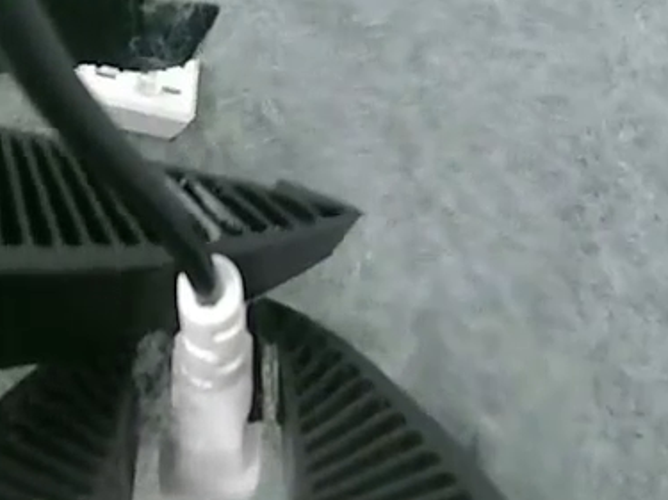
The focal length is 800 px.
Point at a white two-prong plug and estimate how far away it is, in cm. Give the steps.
Pixel: (209, 427)
Endpoints: (171, 379), (253, 379)
Apparent size = 253 - 171 = 82 px
Physical size ≈ 1.2 cm
Distance = focal length * physical size / apparent size = 800 * 1.2 / 82 = 11.7 cm
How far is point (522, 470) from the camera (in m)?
0.276
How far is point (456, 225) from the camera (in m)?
0.295
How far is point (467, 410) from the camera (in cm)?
27.7
